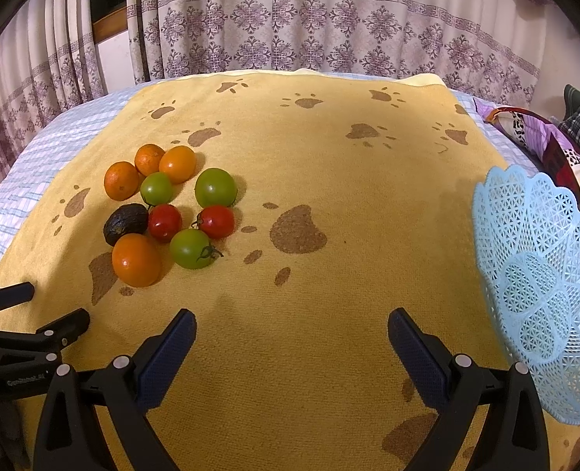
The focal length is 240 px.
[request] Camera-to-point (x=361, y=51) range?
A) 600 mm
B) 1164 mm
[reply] A) 600 mm
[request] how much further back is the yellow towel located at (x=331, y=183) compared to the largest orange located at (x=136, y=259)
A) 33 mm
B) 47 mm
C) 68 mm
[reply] C) 68 mm
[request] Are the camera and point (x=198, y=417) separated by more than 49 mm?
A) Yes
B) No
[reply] A) Yes
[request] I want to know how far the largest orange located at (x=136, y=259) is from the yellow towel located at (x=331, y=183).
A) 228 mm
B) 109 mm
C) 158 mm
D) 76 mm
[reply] C) 158 mm
